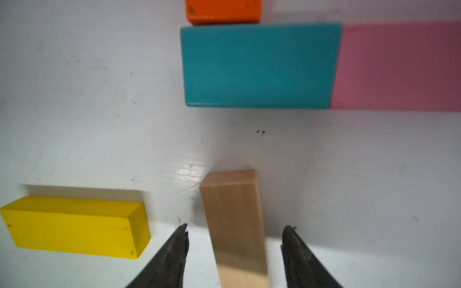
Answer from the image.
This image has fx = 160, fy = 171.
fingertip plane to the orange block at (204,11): 0.5 inches
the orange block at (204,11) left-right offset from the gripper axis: left: 0.4 inches
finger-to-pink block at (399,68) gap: 4.1 inches
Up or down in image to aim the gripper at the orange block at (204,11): up
